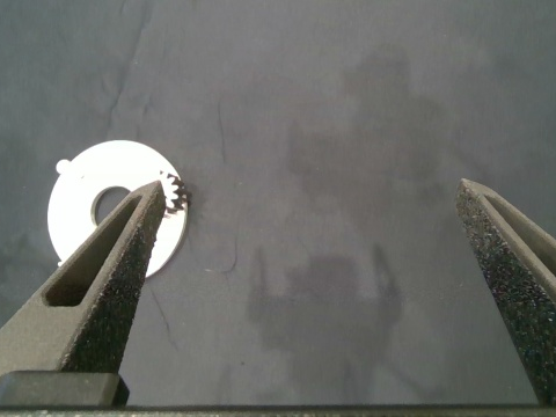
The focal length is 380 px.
1. In this image, is the spot at (392, 264) over 0.7 m away from the camera? Write 1 for yes and 0 for no.
0
2. In this image, is the spot at (469, 183) over 0.2 m away from the camera? Write 1 for yes and 0 for no.
0
3. In this image, is the spot at (121, 282) over 0.2 m away from the camera? Write 1 for yes and 0 for no.
0
4. In this image, is the spot at (266, 167) over 0.21 m away from the camera? Write 1 for yes and 0 for no.
1
5. In this image, is the spot at (189, 93) over 0.17 m away from the camera? Write 1 for yes and 0 for no.
1
6. In this image, is the spot at (272, 172) over 0.9 m away from the camera? Write 1 for yes and 0 for no.
0
